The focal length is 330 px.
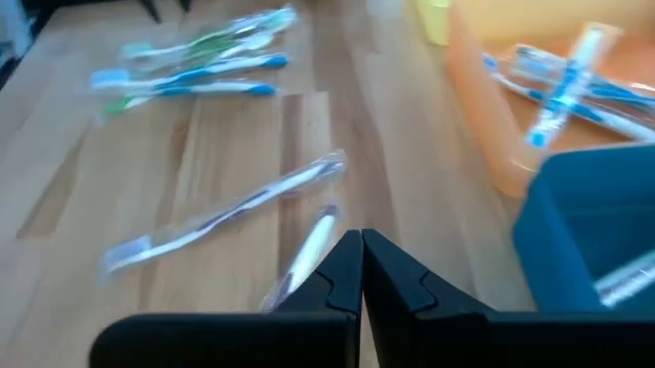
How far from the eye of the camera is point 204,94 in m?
0.331

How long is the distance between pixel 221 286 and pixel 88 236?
0.120m

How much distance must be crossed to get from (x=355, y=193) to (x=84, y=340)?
20.6cm

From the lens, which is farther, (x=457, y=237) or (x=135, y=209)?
(x=135, y=209)

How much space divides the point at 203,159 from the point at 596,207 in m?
0.302

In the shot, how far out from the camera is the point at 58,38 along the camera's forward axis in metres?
0.405

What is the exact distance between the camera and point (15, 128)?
0.324 m

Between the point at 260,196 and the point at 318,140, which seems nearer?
the point at 260,196

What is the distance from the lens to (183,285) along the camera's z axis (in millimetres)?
226

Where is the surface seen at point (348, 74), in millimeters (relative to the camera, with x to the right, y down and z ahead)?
(15, -110, 332)

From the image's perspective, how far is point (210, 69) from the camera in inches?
13.47

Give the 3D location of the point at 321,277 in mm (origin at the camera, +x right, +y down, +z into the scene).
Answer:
(-2, 20, 70)

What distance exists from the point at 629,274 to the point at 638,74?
0.211 metres

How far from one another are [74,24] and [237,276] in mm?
424

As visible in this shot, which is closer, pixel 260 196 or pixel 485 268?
pixel 485 268

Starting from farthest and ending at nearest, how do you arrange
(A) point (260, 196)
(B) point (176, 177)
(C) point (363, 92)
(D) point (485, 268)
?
1. (C) point (363, 92)
2. (B) point (176, 177)
3. (A) point (260, 196)
4. (D) point (485, 268)

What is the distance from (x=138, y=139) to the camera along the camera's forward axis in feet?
1.000

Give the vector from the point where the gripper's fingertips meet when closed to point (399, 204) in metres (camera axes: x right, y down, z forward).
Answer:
(0.039, -0.003, 0.139)

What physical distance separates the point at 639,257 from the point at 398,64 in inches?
9.66

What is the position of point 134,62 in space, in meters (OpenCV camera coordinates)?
(-0.221, -0.135, 0.365)

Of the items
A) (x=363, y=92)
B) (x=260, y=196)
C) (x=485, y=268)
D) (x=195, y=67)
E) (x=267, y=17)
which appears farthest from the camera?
(x=267, y=17)

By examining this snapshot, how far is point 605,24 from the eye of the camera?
321 mm

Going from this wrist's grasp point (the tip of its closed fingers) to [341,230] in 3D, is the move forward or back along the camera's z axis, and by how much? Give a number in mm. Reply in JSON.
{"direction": "forward", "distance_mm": 131}

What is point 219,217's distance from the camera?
0.822 feet

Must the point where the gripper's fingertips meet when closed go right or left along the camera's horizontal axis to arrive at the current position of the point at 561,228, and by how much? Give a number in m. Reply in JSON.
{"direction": "right", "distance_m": 0.102}

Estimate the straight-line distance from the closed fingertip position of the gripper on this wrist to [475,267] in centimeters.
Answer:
14.3

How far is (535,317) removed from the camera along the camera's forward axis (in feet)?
0.114
